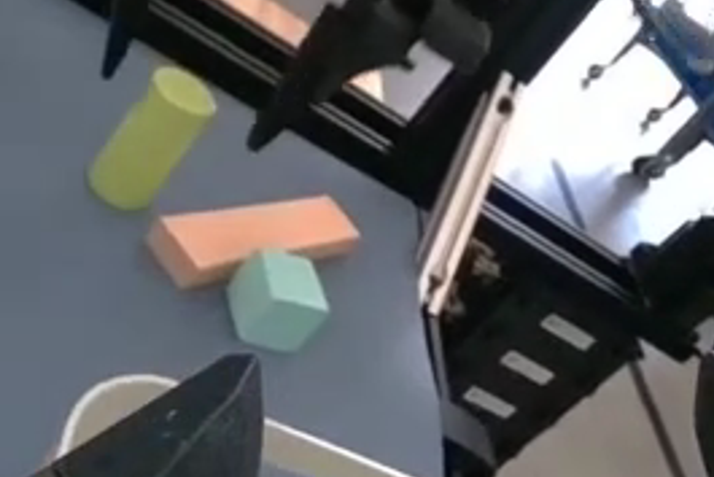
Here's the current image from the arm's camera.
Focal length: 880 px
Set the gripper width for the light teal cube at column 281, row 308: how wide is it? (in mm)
I'd estimate 39 mm.

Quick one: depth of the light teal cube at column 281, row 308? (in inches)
That's 14.1 in.

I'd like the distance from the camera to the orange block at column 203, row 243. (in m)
The orange block at column 203, row 243 sits about 0.372 m away.

